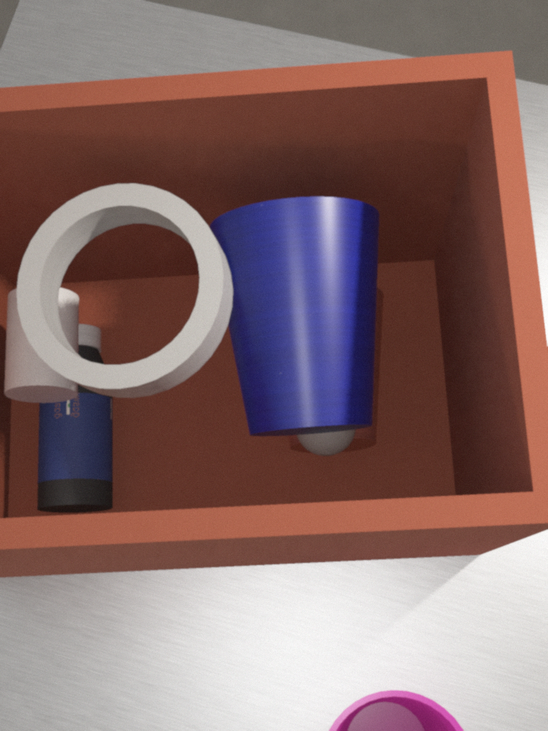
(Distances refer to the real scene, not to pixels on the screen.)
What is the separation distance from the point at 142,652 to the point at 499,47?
49.35 inches

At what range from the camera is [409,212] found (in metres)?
0.535

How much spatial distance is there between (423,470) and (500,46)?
44.79 inches

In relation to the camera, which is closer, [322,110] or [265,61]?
[322,110]

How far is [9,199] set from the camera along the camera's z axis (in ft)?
1.629

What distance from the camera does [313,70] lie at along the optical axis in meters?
0.407

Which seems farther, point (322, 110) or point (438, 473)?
point (438, 473)

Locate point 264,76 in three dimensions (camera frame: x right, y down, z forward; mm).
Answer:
(-4, -125, 408)

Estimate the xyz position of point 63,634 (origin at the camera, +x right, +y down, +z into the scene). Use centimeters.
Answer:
(-12.7, 16.2, 56.9)

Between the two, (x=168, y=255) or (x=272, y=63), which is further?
(x=272, y=63)

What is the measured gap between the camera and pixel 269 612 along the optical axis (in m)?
0.565

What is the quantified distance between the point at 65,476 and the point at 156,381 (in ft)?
0.494

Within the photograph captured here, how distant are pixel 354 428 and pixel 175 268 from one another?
19.2 centimetres

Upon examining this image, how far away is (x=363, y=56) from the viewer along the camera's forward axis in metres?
0.655

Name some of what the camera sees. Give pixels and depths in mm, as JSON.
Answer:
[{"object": "bottle", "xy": [77, 445], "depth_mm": 550}]

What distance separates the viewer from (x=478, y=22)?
5.023 feet

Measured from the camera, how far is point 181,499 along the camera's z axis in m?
0.582

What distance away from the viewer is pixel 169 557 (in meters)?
0.461
